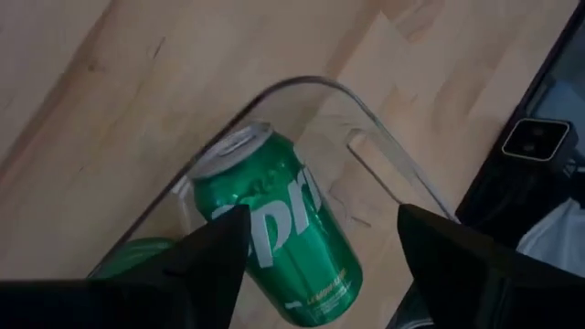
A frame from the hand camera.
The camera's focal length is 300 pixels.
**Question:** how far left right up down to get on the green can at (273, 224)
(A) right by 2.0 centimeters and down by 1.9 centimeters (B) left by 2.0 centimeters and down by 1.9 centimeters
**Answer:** B

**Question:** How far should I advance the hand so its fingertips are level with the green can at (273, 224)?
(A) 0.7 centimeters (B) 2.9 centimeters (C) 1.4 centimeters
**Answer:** B

